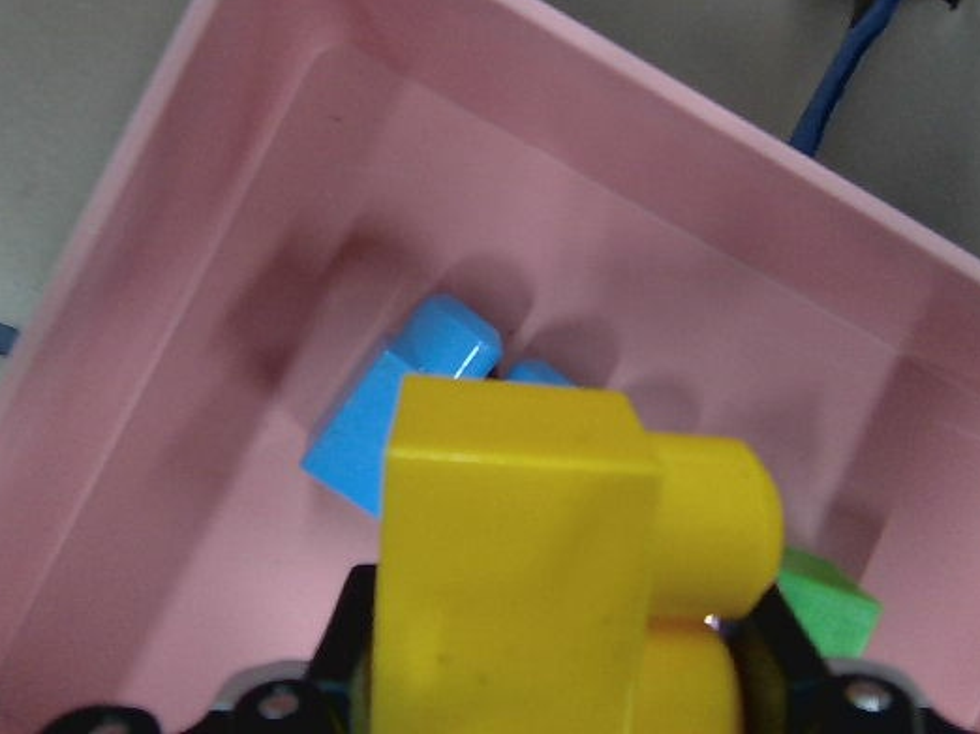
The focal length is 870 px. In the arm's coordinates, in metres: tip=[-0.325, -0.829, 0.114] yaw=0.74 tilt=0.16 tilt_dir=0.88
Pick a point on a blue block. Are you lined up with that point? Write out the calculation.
Blue block: pixel (445, 340)
Going straight down, the gripper lands at: (566, 599)
Error right in the picture ≈ -0.014 m
Error up in the picture ≈ 0.037 m
Picture right, in the arm's axes = (cos(yaw), sin(yaw)) = (cos(0.74), sin(0.74)) = (0.738, 0.674)
Picture up, in the arm's axes = (-sin(yaw), cos(yaw)) = (-0.674, 0.738)
Move = error right * picture right + error up * picture up = -0.014 * (0.738, 0.674) + 0.037 * (-0.674, 0.738) = (-0.035, 0.018) m
Target = tip + move = (-0.325, -0.829) + (-0.035, 0.018) = (-0.360, -0.811) m
Distance to move = sqrt((-0.035)^2 + 0.018^2) = 0.039 m
Lined up (within 0.02 m)? 0.039 >= 0.02, so no
